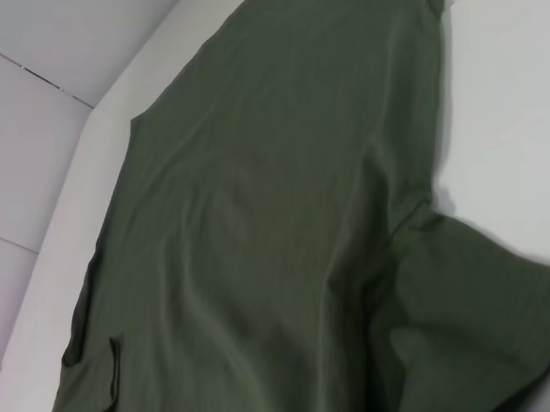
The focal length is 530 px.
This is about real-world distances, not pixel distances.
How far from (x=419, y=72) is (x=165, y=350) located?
0.275m

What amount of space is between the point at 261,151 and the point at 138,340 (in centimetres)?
19.5

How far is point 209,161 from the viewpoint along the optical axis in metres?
0.520

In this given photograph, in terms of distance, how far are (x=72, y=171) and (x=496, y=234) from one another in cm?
95.7

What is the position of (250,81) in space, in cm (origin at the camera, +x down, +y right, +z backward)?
(-12.4, -2.4, -52.7)

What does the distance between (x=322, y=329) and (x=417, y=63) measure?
0.172 meters

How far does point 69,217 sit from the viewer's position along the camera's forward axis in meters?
0.894

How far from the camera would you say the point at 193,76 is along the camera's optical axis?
68.6 centimetres

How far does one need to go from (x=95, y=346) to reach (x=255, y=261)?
258mm

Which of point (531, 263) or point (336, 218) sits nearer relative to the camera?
point (531, 263)

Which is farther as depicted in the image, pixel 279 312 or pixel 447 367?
pixel 279 312

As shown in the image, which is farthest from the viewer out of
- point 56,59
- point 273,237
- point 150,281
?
point 56,59

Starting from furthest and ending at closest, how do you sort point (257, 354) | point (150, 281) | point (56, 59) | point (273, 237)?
point (56, 59)
point (150, 281)
point (273, 237)
point (257, 354)

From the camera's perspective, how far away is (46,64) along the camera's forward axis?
3.495 ft

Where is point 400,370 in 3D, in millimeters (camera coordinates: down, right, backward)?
(72, 55, -232)

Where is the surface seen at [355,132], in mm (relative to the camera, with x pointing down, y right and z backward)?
(-48, 52, -344)

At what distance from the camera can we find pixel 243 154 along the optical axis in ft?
1.526

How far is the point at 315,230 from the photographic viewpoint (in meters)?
0.328

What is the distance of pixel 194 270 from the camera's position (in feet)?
1.428

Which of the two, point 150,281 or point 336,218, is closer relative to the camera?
point 336,218

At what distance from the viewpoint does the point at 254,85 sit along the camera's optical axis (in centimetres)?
51.5

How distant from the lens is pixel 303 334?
0.955 feet

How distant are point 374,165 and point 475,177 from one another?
0.068m
